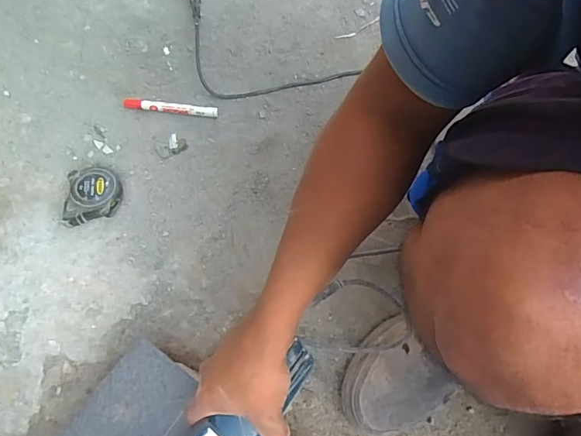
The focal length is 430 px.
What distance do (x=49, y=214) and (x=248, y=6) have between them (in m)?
0.49

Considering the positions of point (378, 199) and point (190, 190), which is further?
point (190, 190)

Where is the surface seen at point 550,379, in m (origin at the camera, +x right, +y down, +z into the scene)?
(0.104, 0.064, 0.179)

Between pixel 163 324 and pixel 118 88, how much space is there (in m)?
0.39

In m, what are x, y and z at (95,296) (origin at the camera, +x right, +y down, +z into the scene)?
(-0.260, 0.104, 0.586)

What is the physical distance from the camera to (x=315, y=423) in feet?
1.88

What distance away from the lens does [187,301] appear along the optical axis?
0.60m

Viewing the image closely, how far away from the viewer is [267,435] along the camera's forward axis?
0.41 m

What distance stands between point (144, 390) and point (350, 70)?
58.1 cm

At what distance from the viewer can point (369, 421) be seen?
0.53 meters

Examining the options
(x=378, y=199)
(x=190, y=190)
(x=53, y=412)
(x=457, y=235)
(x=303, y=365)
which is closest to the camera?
(x=457, y=235)

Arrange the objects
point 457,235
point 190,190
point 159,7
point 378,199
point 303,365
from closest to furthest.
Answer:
point 457,235 → point 378,199 → point 303,365 → point 190,190 → point 159,7

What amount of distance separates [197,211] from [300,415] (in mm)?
308

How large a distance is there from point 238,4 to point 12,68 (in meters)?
0.40

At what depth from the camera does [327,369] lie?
60.0 centimetres

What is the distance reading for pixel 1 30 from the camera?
71.6 cm

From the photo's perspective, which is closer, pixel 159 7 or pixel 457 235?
pixel 457 235

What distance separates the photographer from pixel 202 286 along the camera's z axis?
2.001 feet

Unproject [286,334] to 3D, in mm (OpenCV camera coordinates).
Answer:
(-4, 98, 379)

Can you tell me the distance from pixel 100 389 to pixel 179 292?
0.15 m

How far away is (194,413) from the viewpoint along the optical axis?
425mm

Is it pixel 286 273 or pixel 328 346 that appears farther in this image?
pixel 328 346

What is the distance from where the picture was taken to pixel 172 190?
654 millimetres
